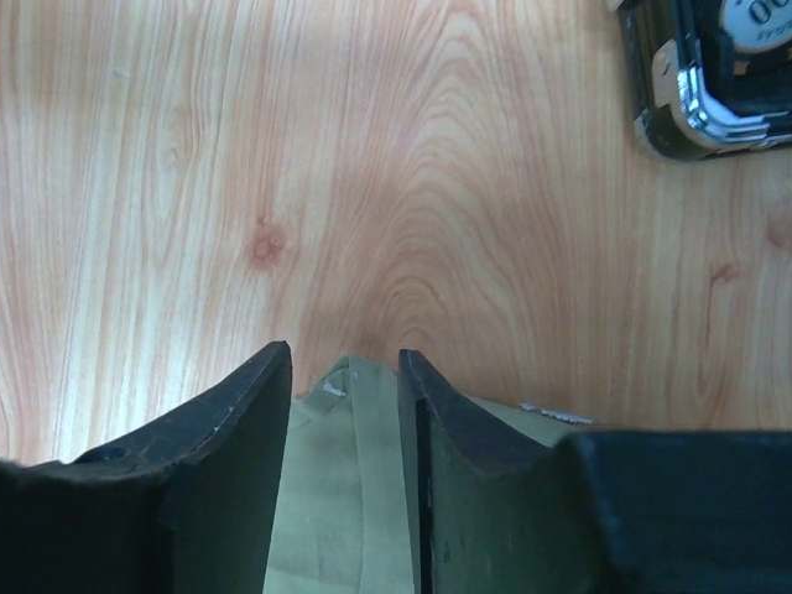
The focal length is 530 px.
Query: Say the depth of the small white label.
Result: 14.1 cm
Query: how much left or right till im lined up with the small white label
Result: Right by 11.3 cm
